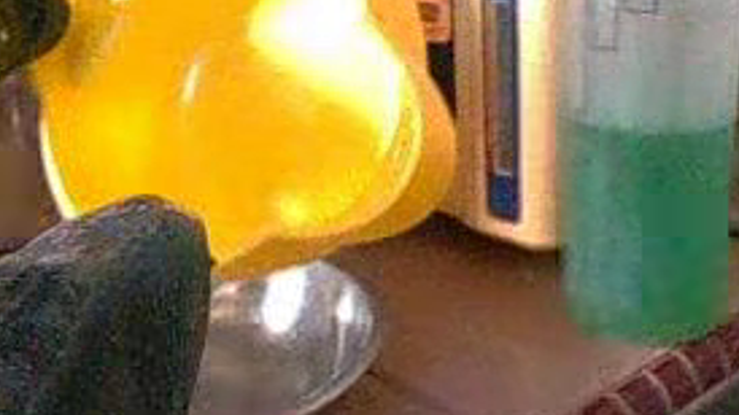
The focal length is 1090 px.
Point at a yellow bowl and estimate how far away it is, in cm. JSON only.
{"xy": [238, 79], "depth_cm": 32.7}
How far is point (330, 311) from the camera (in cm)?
37.8
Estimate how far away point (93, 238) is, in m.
0.09
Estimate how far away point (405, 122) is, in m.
0.26
